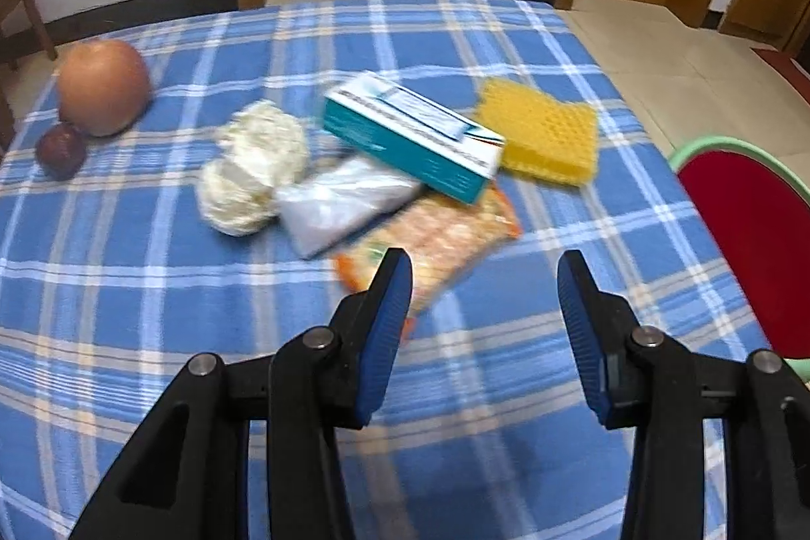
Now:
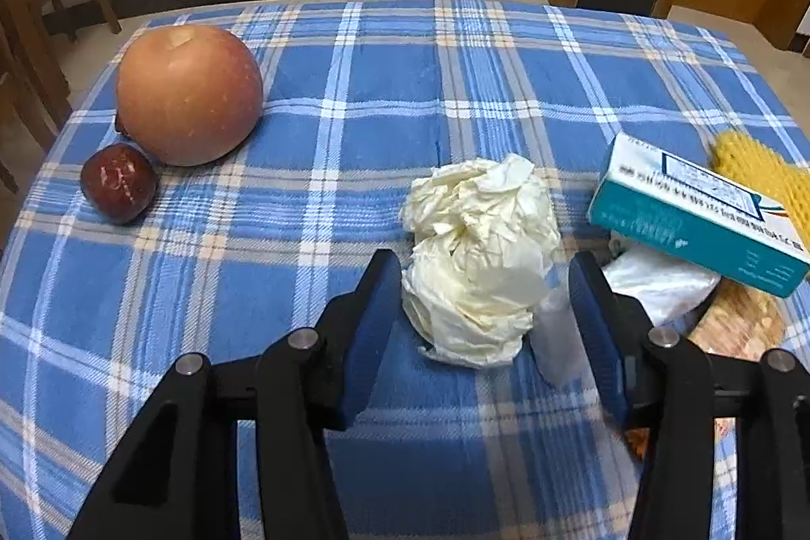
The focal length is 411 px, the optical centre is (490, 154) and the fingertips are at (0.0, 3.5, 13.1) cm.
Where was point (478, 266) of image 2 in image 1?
[225, 166]
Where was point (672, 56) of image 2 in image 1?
[474, 26]
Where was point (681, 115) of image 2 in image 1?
[463, 70]
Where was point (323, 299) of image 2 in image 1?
[174, 205]
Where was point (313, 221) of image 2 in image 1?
[173, 159]
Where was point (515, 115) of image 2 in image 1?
[316, 81]
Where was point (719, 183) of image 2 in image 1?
[435, 111]
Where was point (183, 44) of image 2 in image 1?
[97, 52]
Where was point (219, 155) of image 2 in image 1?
[122, 127]
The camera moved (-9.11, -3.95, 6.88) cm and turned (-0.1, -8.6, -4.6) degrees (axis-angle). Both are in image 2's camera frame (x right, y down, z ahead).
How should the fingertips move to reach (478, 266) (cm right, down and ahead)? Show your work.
In image 1: (225, 166)
Lens distortion: too large to triangulate
Estimated depth: about 11.4 cm
Right of the camera = (x - centre x) * depth / focal length = (478 - 490) * 11.4 / 411 = -0.3 cm
Down from the camera = (y - centre y) * depth / focal length = (266 - 154) * 11.4 / 411 = 3.1 cm
Offset = (right, down, depth) - fingertips = (-0.3, 3.1, 11.4) - (0.0, 3.5, 13.1) = (-0.3, -0.4, -1.7) cm
Would the fingertips close on that exact spot? yes
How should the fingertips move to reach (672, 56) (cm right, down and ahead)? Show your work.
In image 1: (474, 26)
Lens distortion: too large to triangulate
Estimated depth: about 28.7 cm
Right of the camera: about 14.0 cm
Down from the camera: about -7.6 cm
Offset = (right, down, depth) - fingertips = (14.0, -7.6, 28.7) - (0.0, 3.5, 13.1) = (14.0, -11.1, 15.6) cm
Would the fingertips close on that exact spot? no
